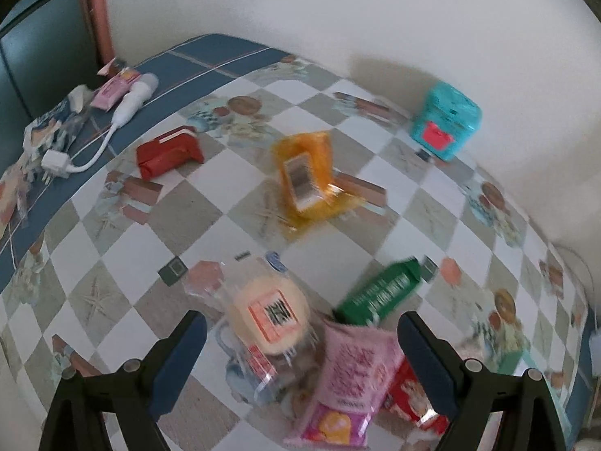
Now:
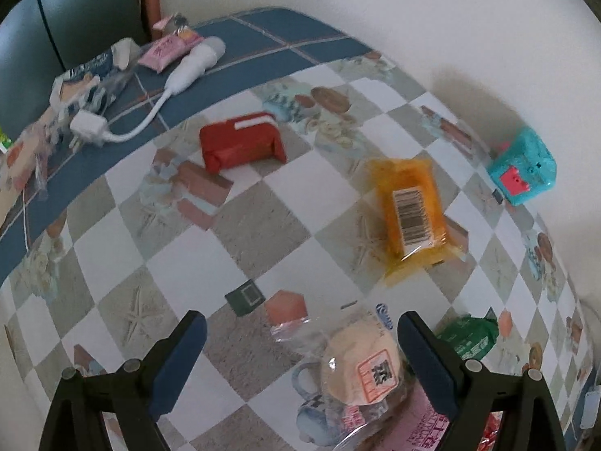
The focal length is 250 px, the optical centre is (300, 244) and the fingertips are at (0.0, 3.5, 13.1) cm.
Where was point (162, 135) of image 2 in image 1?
[111, 160]
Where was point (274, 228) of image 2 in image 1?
[194, 213]
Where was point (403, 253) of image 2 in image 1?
[297, 210]
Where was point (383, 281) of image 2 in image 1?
[292, 241]
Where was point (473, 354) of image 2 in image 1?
[392, 294]
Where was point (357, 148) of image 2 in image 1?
[266, 139]
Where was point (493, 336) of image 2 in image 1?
[414, 273]
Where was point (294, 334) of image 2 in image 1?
[213, 294]
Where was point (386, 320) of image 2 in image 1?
[276, 264]
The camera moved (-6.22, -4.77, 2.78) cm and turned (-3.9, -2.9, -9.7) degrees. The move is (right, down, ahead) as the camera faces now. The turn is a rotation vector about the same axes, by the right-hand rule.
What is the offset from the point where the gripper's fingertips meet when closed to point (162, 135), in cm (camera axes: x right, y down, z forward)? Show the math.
Same point in image 1: (111, 160)
Lens distortion: too large to triangulate
Depth ≈ 21.1 cm
Right of the camera ≈ -14.2 cm
Down from the camera ≈ -11.3 cm
Offset = (right, down, depth) − fingertips = (-14.2, -11.3, 21.1) − (0.0, 3.5, 13.1) = (-14.2, -14.8, 8.0) cm
Between the fingers? no
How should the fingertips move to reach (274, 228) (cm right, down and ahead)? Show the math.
Same point in image 1: (194, 213)
Lens distortion: too large to triangulate
Depth ≈ 19.7 cm
Right of the camera = (x − centre x) × depth ÷ focal length = (274 − 300) × 19.7 ÷ 250 = -2.0 cm
Down from the camera = (y − centre y) × depth ÷ focal length = (228 − 244) × 19.7 ÷ 250 = -1.3 cm
Offset = (right, down, depth) − fingertips = (-2.0, -1.3, 19.7) − (0.0, 3.5, 13.1) = (-2.0, -4.8, 6.6) cm
Between the fingers? no
